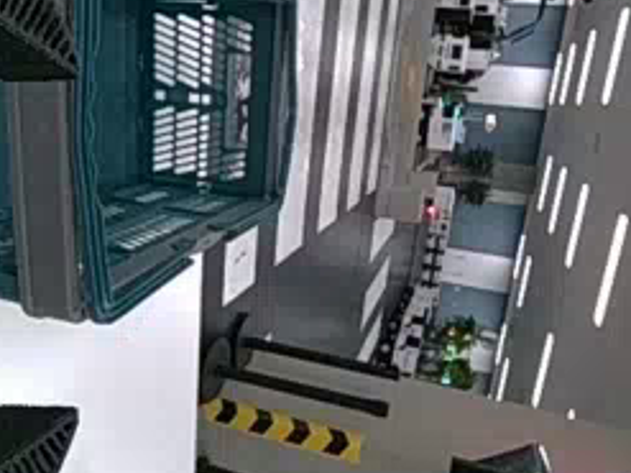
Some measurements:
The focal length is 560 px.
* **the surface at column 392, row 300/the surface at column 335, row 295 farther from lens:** the surface at column 392, row 300
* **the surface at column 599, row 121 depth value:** 8.12 metres
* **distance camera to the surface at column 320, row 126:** 3.93 metres
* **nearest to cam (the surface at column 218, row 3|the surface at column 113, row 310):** the surface at column 113, row 310
